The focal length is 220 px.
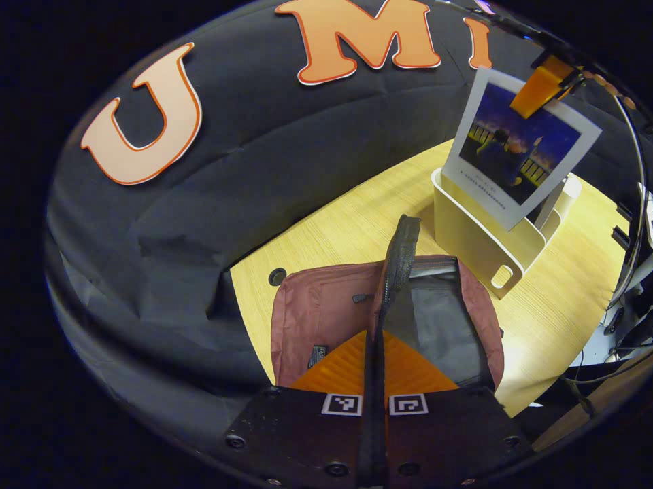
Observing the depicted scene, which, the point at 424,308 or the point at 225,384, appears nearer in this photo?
the point at 424,308

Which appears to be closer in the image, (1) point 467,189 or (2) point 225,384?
(1) point 467,189

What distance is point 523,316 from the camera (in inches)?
10.48

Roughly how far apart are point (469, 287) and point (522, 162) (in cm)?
23.5

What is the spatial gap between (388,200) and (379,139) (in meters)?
0.19

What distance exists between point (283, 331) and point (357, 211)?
1.296 feet

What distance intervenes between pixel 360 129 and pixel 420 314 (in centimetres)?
46.6

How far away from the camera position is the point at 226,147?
0.34 m

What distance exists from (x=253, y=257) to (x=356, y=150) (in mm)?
434

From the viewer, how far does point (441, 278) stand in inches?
12.76

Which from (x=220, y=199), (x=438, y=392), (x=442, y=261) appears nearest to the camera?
(x=438, y=392)

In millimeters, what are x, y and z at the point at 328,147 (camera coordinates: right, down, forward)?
(-3, -251, 454)

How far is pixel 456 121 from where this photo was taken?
556 millimetres

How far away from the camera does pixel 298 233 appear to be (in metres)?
0.60

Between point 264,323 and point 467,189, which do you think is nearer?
point 467,189

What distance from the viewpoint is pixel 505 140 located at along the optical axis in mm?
167

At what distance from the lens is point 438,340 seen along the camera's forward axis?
0.27 meters

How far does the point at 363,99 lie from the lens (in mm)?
371

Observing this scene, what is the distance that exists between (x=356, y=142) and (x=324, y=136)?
0.10 m

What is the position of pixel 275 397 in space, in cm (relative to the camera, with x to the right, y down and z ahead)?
(-2.4, 6.8, 6.5)

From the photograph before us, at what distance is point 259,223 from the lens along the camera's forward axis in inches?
21.25

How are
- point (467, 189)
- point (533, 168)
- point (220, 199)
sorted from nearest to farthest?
point (533, 168) < point (467, 189) < point (220, 199)

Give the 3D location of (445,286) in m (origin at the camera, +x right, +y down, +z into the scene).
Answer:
(0.195, 0.081, 0.315)
